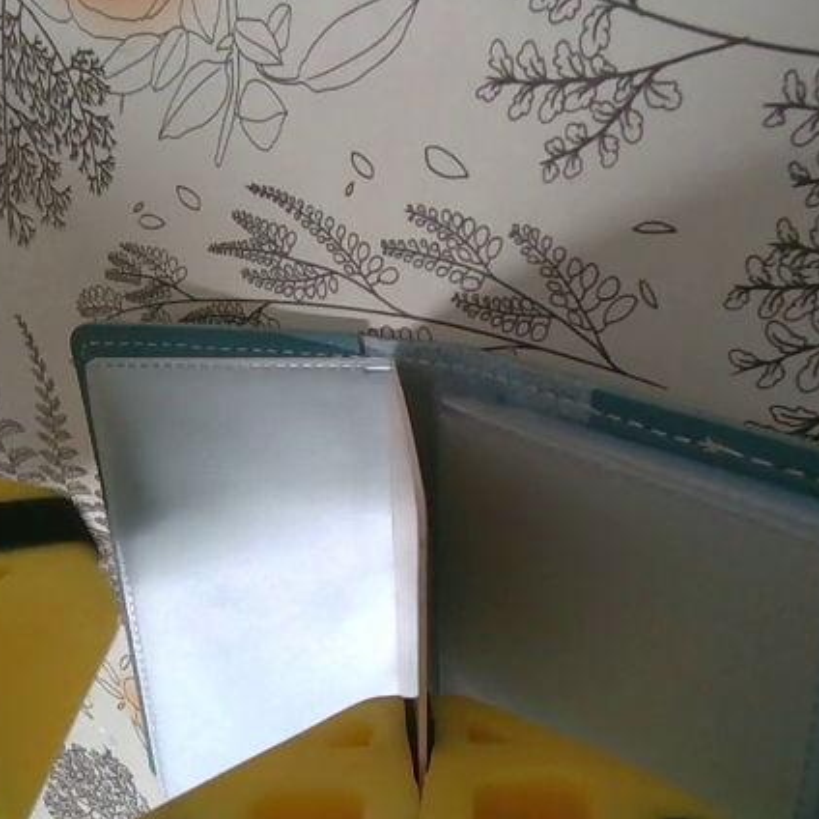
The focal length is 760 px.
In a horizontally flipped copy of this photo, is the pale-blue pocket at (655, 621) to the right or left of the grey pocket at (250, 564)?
left
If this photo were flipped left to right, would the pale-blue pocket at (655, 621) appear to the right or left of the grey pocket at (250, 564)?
left
